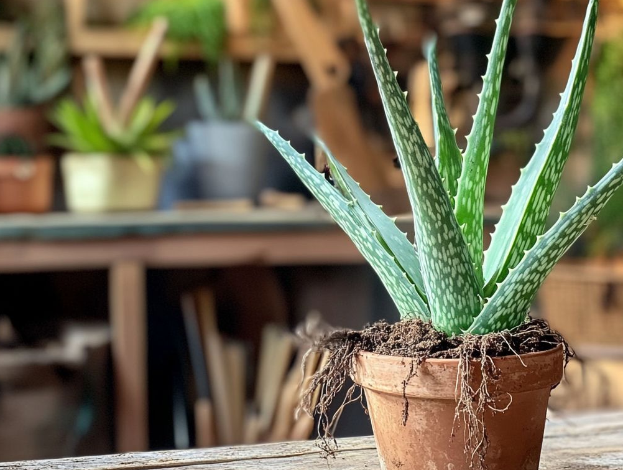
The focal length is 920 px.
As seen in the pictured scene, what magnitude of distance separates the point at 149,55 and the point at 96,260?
0.68 metres

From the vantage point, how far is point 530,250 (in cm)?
65

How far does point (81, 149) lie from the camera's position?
226 centimetres

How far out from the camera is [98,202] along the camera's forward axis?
221 centimetres

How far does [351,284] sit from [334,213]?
5.94 feet

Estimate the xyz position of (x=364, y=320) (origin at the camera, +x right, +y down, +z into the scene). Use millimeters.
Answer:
(141, 230, 2462)

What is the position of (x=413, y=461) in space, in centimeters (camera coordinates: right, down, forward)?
(8, 17, 68)

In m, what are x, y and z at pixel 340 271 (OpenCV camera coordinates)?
(0.08, 0.10, 2.56)

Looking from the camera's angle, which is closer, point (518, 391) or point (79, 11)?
point (518, 391)

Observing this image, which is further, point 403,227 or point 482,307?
point 403,227

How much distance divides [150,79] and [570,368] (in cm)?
150

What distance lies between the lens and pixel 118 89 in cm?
273

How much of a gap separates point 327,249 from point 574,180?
46.5 inches

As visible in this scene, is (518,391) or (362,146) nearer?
(518,391)

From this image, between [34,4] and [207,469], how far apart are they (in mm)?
2109

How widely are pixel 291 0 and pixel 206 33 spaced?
28cm

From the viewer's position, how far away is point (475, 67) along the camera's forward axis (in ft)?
8.59

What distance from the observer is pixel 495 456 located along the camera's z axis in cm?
67

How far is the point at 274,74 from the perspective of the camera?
283 centimetres

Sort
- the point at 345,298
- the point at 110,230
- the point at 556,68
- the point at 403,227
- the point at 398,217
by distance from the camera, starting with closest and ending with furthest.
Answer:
the point at 398,217
the point at 403,227
the point at 110,230
the point at 345,298
the point at 556,68

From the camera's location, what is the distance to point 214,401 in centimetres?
229

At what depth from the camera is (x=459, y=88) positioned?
2577 millimetres

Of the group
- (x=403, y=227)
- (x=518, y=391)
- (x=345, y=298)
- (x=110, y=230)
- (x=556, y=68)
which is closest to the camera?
(x=518, y=391)
